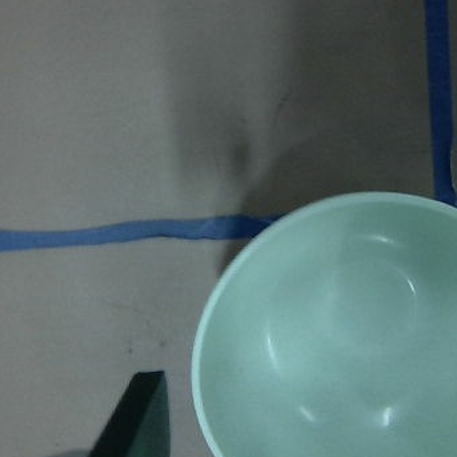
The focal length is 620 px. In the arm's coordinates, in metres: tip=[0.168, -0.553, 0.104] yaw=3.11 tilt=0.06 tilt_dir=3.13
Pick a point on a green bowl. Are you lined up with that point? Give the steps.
Green bowl: at (376, 337)
Going straight down, the gripper lands at: (321, 267)
Error right in the picture ≈ 0.024 m
Error up in the picture ≈ -0.035 m
Picture right, in the arm's axes = (cos(yaw), sin(yaw)) = (cos(3.11), sin(3.11)) = (-1.000, 0.032)
Picture up, in the arm's axes = (-sin(yaw), cos(yaw)) = (-0.032, -1.000)
Move = error right · picture right + error up · picture up = 0.024 · (-1.000, 0.032) + (-0.035) · (-0.032, -1.000) = (-0.023, 0.036) m
Goal = tip + move = (0.168, -0.553) + (-0.023, 0.036) = (0.145, -0.517) m
Distance to move = √((-0.023)² + 0.036²) = 0.043 m
Lined up (within 0.02 m)? 0.043 ≥ 0.02, so no
